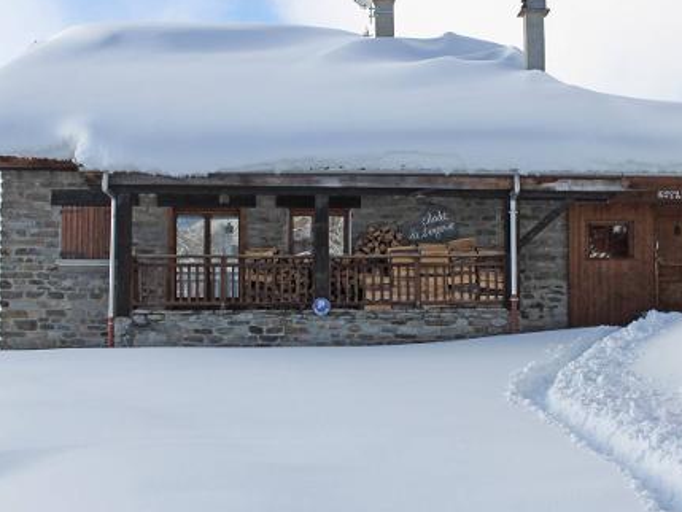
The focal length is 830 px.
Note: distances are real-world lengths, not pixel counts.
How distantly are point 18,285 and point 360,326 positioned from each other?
569 cm

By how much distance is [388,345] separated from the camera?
12204mm

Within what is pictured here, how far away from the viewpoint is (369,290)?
42.3 feet

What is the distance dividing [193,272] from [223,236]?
0.87m

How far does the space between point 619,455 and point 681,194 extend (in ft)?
26.7

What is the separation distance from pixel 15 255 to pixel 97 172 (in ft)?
8.87

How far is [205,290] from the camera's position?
13084 mm

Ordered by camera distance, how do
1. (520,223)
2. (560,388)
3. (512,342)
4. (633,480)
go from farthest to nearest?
(520,223), (512,342), (560,388), (633,480)

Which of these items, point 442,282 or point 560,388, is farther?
point 442,282

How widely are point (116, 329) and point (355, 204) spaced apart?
175 inches

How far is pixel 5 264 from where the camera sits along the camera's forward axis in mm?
13772

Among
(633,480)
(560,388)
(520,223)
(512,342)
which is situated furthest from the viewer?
(520,223)

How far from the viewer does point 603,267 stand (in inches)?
540

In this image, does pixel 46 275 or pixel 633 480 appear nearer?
pixel 633 480

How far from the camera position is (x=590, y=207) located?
13.9 m

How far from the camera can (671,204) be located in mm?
13941

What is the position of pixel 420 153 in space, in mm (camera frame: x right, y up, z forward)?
(1178, 1514, 12274)

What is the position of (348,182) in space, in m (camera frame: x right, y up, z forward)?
(0.12, 1.08, 12.21)

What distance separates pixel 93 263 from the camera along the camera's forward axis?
13.8 metres

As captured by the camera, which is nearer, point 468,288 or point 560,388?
point 560,388

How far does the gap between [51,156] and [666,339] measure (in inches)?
359

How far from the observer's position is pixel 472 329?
12543 millimetres

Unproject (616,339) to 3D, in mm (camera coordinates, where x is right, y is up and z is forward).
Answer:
(3635, -1102, 10758)
